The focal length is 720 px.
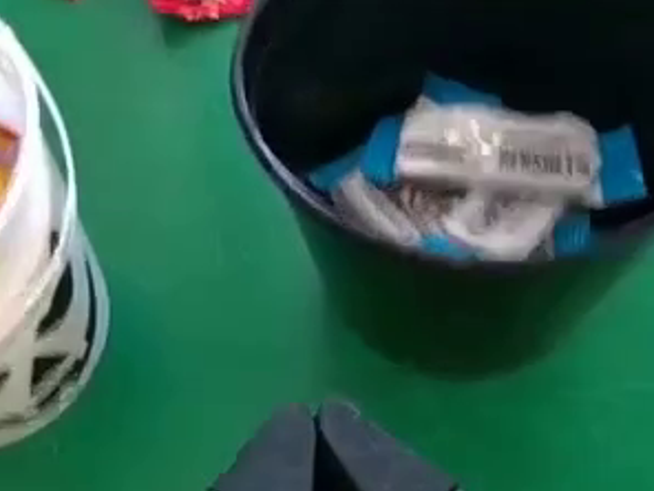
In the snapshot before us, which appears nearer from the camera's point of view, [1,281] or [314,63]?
[1,281]

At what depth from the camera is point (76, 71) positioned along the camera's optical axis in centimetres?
39.4

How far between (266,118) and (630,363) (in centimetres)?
16.5

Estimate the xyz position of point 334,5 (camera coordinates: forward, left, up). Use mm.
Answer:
(263, -2, 84)

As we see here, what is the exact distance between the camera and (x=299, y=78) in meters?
0.26

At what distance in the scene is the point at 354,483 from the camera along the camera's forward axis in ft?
0.25

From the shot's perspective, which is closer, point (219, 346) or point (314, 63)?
point (314, 63)

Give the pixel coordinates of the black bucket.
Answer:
(502, 118)

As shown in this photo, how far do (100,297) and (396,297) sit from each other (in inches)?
5.71

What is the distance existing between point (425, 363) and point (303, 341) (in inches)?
1.99

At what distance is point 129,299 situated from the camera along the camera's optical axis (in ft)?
1.03

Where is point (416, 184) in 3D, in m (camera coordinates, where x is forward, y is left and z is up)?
(0.268, -0.031, 0.021)

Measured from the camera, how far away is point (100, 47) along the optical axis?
40.1cm

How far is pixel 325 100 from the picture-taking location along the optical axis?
0.920 ft

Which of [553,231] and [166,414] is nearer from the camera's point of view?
[553,231]

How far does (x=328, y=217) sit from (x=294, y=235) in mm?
137

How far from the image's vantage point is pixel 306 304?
1.001 feet

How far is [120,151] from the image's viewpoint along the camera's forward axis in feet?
1.18
